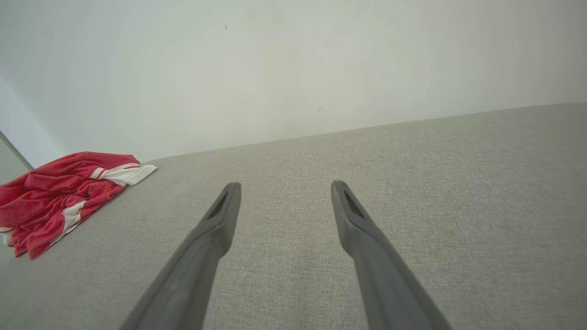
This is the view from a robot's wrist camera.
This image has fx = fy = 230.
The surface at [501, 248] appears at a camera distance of 17.0 centimeters.
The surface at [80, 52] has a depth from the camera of 67.6 centimeters.
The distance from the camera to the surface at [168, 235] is 28.6 centimeters.
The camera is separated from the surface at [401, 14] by 46.3 centimeters.
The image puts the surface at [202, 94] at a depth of 65.9 centimeters.
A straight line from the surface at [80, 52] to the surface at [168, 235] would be 77.7 centimeters long.
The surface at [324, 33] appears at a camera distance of 51.2 centimeters.
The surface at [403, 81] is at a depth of 52.8 centimeters.
